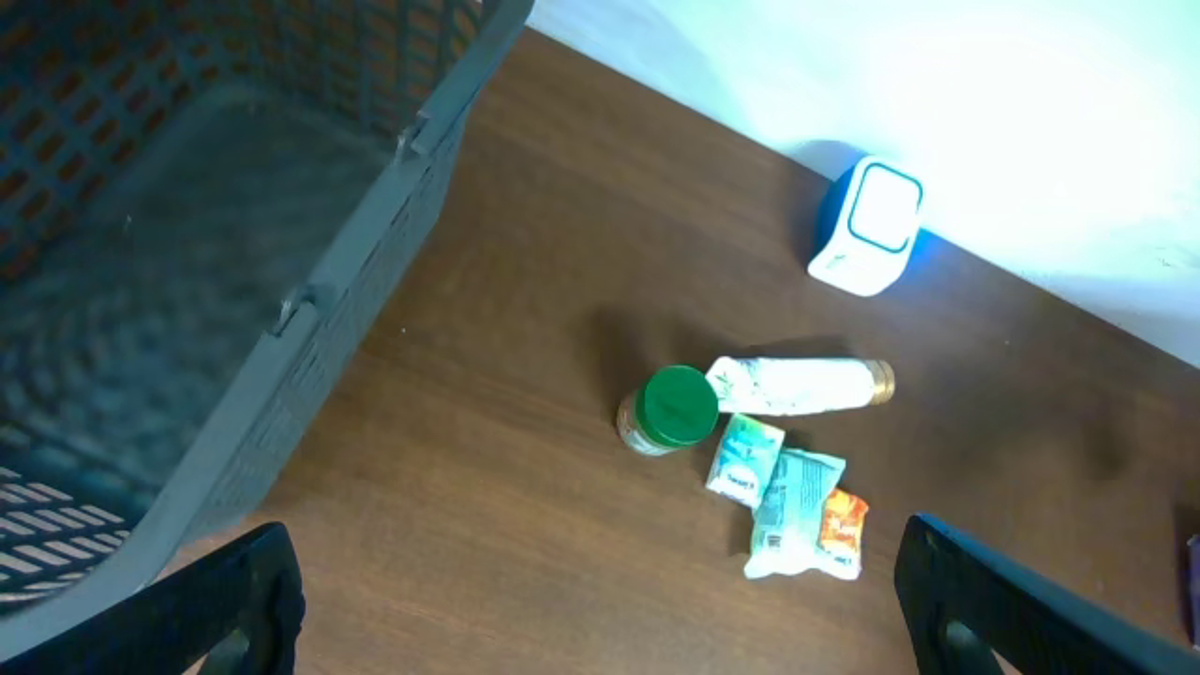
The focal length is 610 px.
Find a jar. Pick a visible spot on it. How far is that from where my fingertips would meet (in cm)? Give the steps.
Where the fingertips would meet: at (597, 554), depth ≈ 9.5 cm
Jar: at (668, 411), depth ≈ 50.1 cm
Forward = object depth − fingertip depth = 50.1 − 9.5 = 40.6 cm
Right of the fingertips ≈ 5.4 cm
Down from the fingertips ≈ 2.6 cm
Total distance = √(forward² + right² + down²) = √(40.6² + 5.4² + 2.6²) = 41.0 cm
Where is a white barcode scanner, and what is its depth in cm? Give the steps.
Position in the image: (869, 218)
Edge pixels: (846, 288), (888, 162)
Size in pixels = √((888 − 846)² + (288 − 162)²) = 133 px
Real size ≈ 14.0 cm
Distance from the camera = focal length × real size / size in pixels = 610 × 14.0 / 133 = 64.2 cm
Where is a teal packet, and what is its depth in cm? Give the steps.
Position in the image: (752, 439)
Edge pixels: (731, 497), (759, 423)
Size in pixels = √((759 − 731)² + (497 − 423)²) = 79 px
Real size ≈ 7.2 cm
Distance from the camera = focal length × real size / size in pixels = 610 × 7.2 / 79 = 55.6 cm
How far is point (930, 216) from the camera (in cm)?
74.1
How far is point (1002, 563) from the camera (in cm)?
7.5
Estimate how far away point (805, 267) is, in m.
0.687
